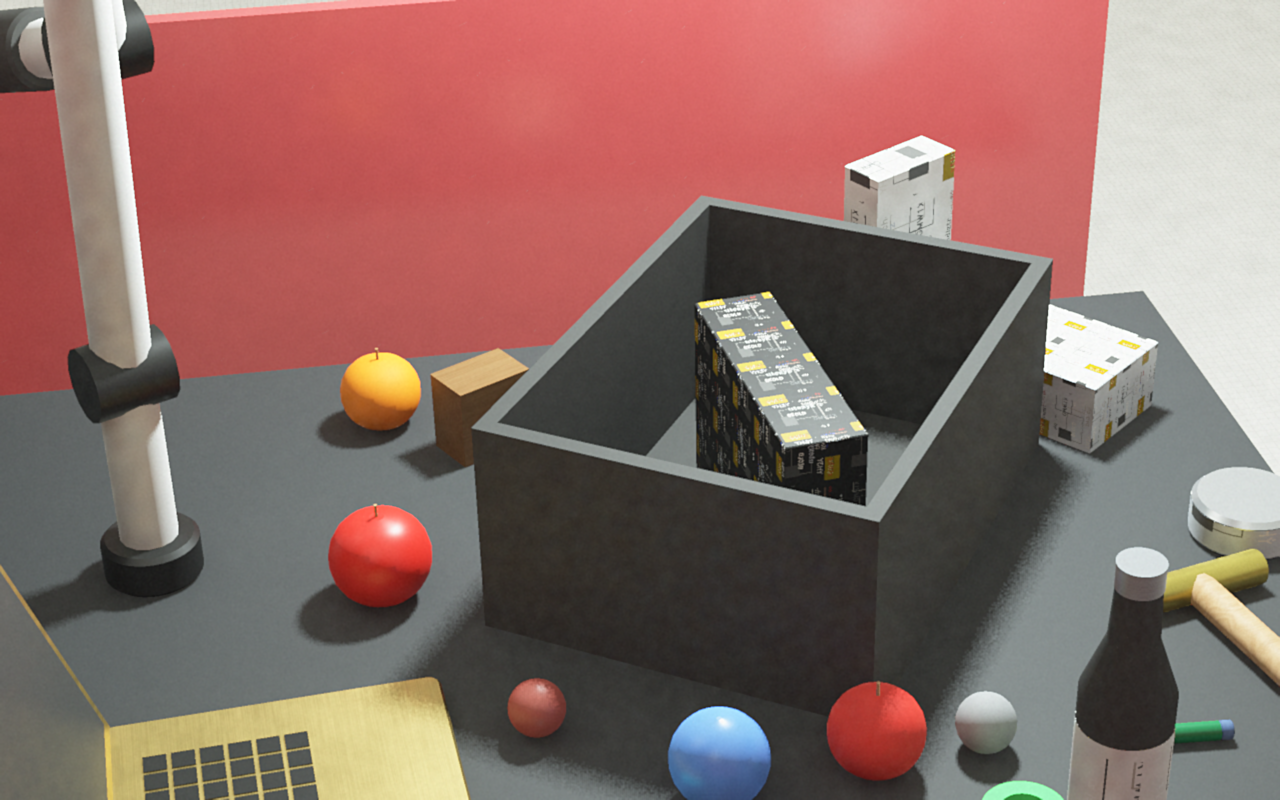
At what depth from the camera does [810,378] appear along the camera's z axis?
1.67 meters

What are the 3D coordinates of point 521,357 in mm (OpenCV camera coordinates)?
(-104, -37, 2028)

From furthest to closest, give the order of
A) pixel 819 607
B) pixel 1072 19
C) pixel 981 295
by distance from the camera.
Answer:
pixel 1072 19, pixel 981 295, pixel 819 607

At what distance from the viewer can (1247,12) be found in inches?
169.86

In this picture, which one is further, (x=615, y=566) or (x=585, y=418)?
(x=585, y=418)

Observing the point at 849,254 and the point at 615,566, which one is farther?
the point at 849,254

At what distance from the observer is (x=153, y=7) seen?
446.4cm

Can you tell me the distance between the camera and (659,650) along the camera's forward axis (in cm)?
162.6

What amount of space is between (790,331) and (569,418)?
178mm

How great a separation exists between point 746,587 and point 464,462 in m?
0.38

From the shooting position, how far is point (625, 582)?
160.9cm

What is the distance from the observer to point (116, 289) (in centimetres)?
160.3

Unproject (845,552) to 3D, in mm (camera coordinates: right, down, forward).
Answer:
(135, 100, 1513)

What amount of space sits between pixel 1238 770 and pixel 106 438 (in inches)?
32.68

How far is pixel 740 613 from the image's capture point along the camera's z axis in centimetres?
157.7

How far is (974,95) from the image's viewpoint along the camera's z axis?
2189 millimetres

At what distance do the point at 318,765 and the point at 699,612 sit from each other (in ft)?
0.92
